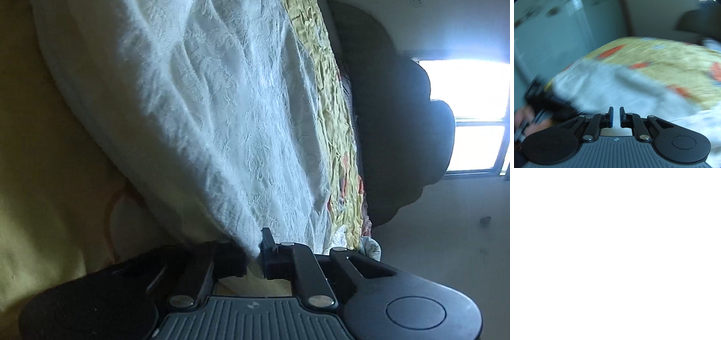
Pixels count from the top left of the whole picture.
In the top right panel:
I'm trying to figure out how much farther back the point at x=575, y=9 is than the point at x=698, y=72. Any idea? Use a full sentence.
From the viewpoint, the point at x=575, y=9 is farther than the point at x=698, y=72 by approximately 40.1 cm.
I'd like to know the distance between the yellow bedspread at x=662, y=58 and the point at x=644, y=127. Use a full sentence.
The actual distance between the yellow bedspread at x=662, y=58 and the point at x=644, y=127 is close to 39.5 cm.
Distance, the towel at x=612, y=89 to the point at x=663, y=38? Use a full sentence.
The Euclidean distance from the towel at x=612, y=89 to the point at x=663, y=38 measures 125.7 cm.
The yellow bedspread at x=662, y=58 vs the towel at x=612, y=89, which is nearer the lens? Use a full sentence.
Checking the yellow bedspread at x=662, y=58 against the towel at x=612, y=89, the one with less depth is the towel.
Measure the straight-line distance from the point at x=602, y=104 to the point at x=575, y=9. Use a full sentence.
The point at x=602, y=104 and the point at x=575, y=9 sit about 96.6 cm from each other.
